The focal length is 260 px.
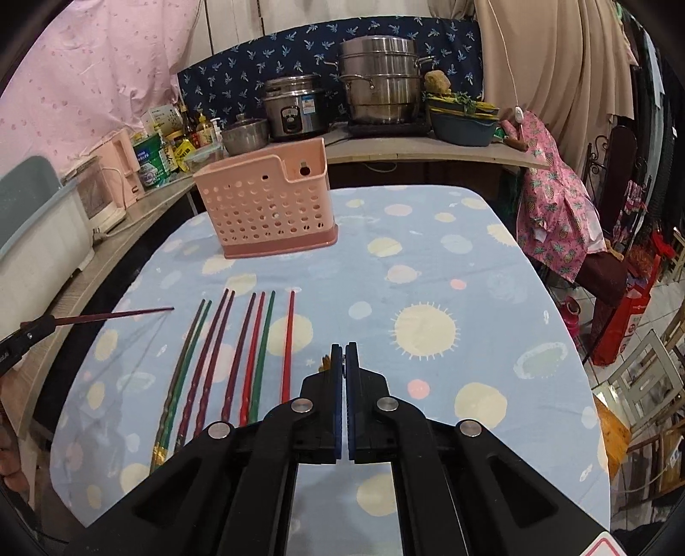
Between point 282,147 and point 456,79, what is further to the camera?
point 456,79

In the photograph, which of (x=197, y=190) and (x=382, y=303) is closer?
(x=382, y=303)

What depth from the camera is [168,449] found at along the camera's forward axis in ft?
0.575

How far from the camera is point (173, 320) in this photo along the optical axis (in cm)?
30.4

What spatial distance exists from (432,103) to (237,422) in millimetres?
897

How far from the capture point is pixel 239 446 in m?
0.065

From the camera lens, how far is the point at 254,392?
221 mm

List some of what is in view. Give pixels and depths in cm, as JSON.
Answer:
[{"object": "pink perforated holder", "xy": [267, 205], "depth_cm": 33.2}, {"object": "desk", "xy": [428, 265], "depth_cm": 31.7}]

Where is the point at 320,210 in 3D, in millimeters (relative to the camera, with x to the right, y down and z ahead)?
(-32, -104, 346)

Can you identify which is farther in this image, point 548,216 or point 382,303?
point 548,216

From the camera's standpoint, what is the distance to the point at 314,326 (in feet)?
0.894

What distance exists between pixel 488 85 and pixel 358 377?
4.038 ft

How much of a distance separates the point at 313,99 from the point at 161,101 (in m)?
0.789

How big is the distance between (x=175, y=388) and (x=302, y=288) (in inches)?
7.48

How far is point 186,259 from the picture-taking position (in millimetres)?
411

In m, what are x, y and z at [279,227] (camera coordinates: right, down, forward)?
(-0.090, -0.083, 0.356)

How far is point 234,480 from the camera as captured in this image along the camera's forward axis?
0.055 m

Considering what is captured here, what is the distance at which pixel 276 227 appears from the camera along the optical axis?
0.357 m
